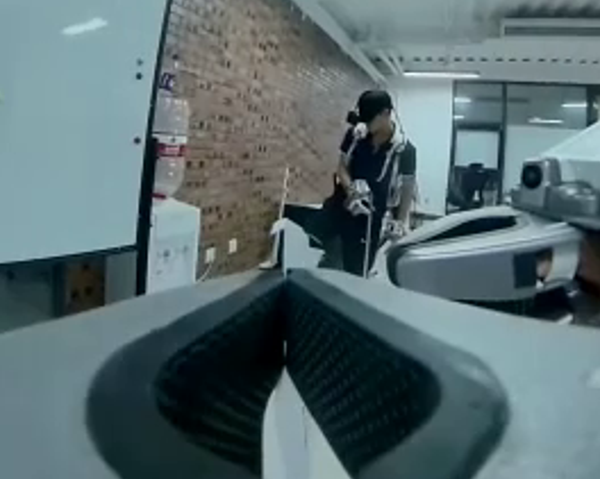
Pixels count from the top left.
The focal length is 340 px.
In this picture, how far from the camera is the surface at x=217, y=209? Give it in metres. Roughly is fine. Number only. 2.2
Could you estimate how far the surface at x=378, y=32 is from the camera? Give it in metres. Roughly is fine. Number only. 3.8
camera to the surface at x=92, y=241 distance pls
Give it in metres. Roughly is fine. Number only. 0.8
